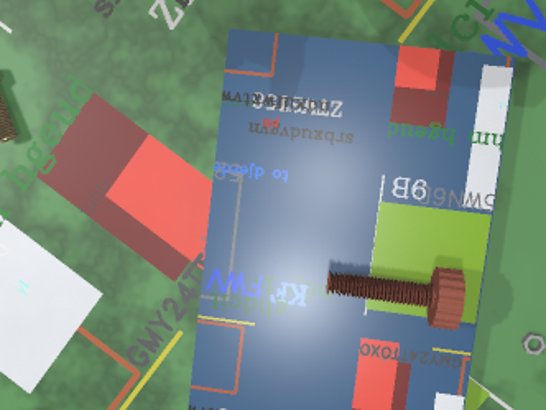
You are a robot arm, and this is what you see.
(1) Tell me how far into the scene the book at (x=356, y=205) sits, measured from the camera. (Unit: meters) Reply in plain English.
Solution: The book at (x=356, y=205) lies at roughly 0.350 meters from the camera.
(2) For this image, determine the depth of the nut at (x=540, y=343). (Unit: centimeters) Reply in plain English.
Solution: Relative to the camera, the nut at (x=540, y=343) sits at a depth of 36.2 centimeters.
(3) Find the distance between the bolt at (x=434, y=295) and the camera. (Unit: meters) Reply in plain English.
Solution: Seen from the camera, the bolt at (x=434, y=295) lies at a depth of 0.331 meters.
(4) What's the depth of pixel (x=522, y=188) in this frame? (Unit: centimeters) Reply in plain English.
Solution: Relative to the camera, pixel (x=522, y=188) sits at a depth of 35.9 centimeters.
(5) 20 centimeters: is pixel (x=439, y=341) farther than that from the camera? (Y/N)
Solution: Y
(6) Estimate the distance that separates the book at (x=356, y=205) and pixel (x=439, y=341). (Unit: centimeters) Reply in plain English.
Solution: In the real scene, the book at (x=356, y=205) and pixel (x=439, y=341) are separated by 8.1 centimeters, point to point.
